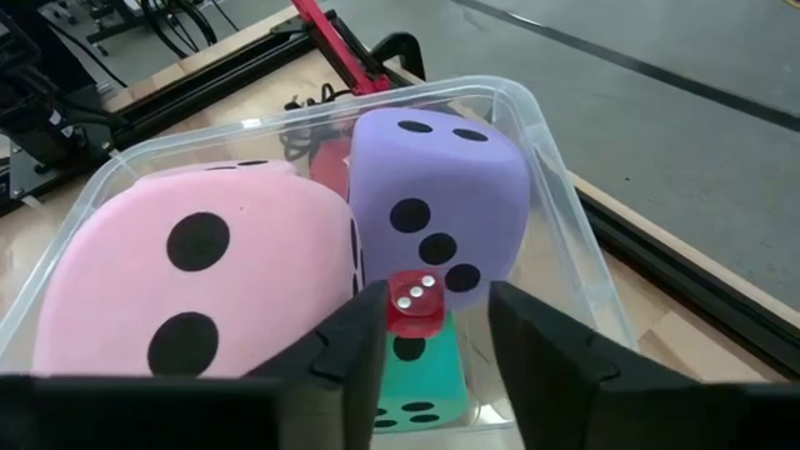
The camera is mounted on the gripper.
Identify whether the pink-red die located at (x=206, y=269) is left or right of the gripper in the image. For the pink-red die located at (x=206, y=269), it's left.
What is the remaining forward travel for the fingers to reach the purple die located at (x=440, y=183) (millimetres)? Around 63mm to go.
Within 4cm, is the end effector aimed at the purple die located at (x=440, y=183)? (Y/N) Y
